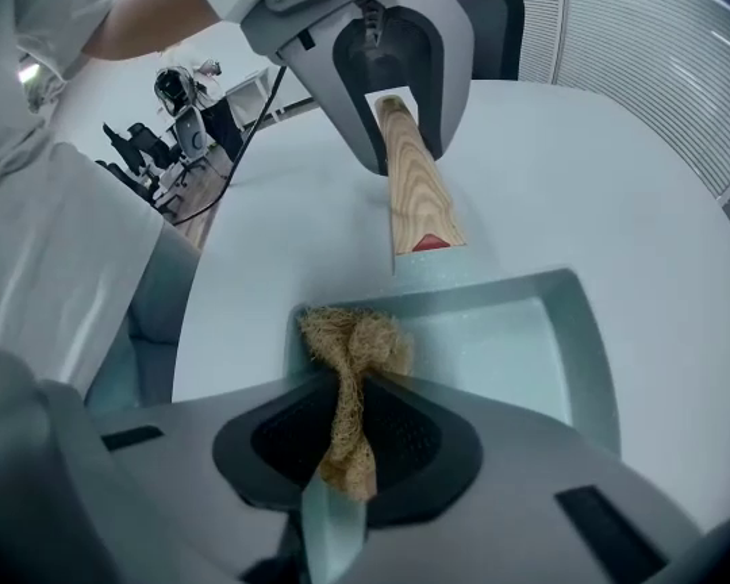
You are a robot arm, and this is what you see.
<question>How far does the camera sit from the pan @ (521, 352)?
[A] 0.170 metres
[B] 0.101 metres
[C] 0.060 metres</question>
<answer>[B]</answer>
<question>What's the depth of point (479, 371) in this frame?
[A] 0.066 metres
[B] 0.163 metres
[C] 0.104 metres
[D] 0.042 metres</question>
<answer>[C]</answer>
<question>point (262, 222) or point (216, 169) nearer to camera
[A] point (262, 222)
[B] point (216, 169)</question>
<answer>[A]</answer>
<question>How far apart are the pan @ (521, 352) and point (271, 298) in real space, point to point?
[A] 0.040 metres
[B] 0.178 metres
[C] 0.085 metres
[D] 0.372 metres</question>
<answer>[B]</answer>
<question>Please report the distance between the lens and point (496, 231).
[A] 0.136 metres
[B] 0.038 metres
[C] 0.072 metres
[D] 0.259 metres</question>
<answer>[A]</answer>
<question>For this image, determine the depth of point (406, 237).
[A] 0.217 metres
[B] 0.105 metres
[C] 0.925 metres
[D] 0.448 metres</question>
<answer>[B]</answer>
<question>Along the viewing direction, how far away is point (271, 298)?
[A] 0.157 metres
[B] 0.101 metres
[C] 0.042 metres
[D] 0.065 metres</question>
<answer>[A]</answer>
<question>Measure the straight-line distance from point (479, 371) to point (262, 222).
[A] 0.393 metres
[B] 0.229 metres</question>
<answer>[B]</answer>
